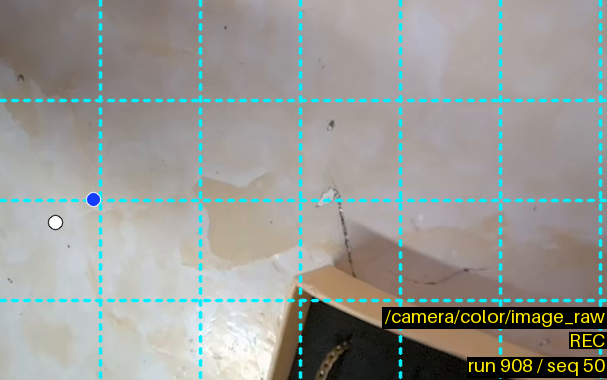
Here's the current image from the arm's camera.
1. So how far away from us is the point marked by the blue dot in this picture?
It's about 17.9 centimeters away.
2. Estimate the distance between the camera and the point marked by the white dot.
Around 18.6 centimeters.
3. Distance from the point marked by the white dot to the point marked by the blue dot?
Just about 2.2 centimeters.
